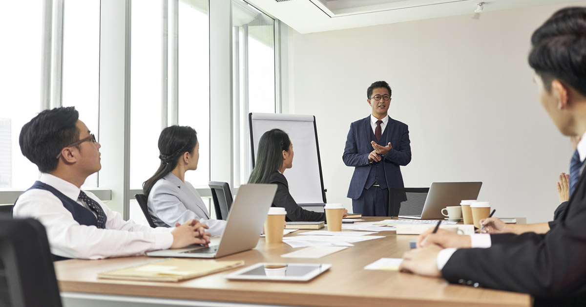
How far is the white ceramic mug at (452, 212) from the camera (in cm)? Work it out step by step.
Edge pixels: (440, 212), (461, 212)
True size ≈ 11.2 cm
Apparent size = 461 - 440 = 21 px
Focal length ≈ 480 px
Distance = focal length · true size / apparent size = 480 · 11.2 / 21 = 256.0 cm
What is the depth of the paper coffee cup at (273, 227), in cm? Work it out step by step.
Edge pixels: (276, 207), (272, 244)
True size ≈ 13.2 cm
Apparent size = √((276 - 272)² + (244 - 207)²) = 37 px
Distance = focal length · true size / apparent size = 480 · 13.2 / 37 = 171.2 cm
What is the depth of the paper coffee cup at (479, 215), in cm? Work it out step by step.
Edge pixels: (479, 201), (479, 228)
True size ≈ 11.9 cm
Apparent size = 228 - 201 = 27 px
Distance = focal length · true size / apparent size = 480 · 11.9 / 27 = 211.6 cm
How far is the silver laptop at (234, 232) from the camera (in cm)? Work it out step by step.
Edge pixels: (171, 257), (273, 184)
True size ≈ 37.7 cm
Apparent size = √((273 - 171)² + (257 - 184)²) = 125 px
Distance = focal length · true size / apparent size = 480 · 37.7 / 125 = 144.8 cm
